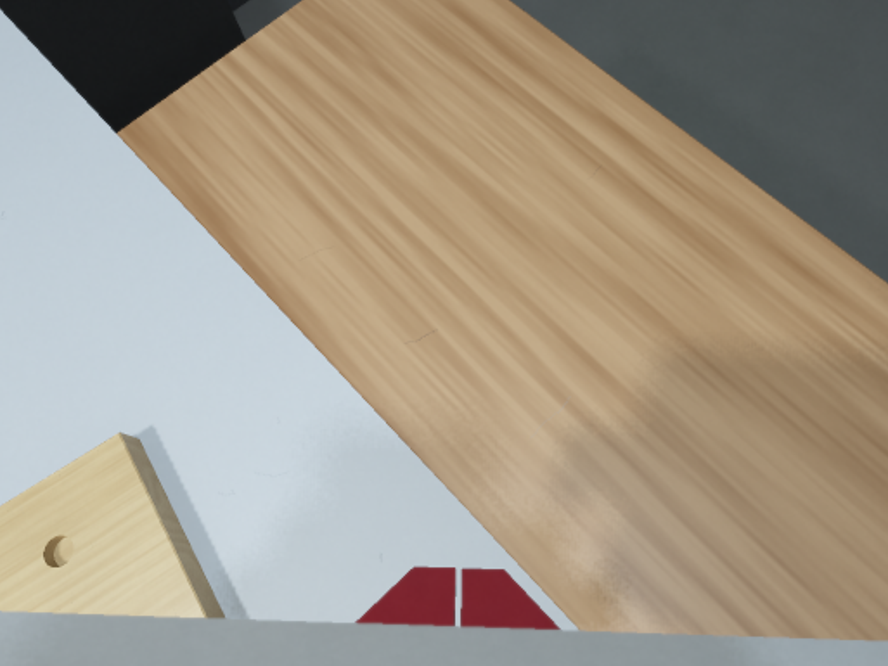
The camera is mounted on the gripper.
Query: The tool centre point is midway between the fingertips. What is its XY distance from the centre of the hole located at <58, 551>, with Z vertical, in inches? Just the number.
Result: 5.0
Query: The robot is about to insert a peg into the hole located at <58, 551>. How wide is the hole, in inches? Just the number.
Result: 0.4
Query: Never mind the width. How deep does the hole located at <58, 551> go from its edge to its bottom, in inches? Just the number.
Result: 0.2
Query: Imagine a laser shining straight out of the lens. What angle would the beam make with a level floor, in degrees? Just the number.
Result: 71
